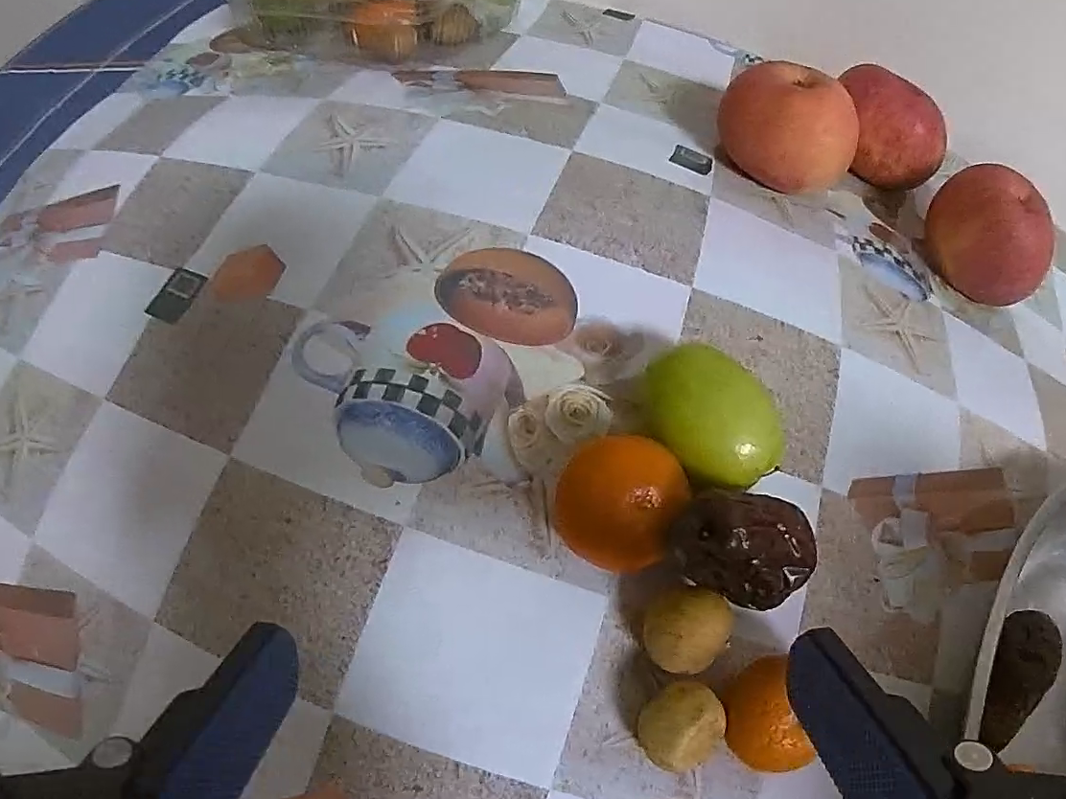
1. In a coordinate system for this image where y increases upward, would the dark wrinkled fruit at (744, 553) get a higher y value than the green fruit at (710, 414)?
no
2. If you read the photo like a line of Hebrew text, does the dark wrinkled fruit at (744, 553) come after or before the middle?
before
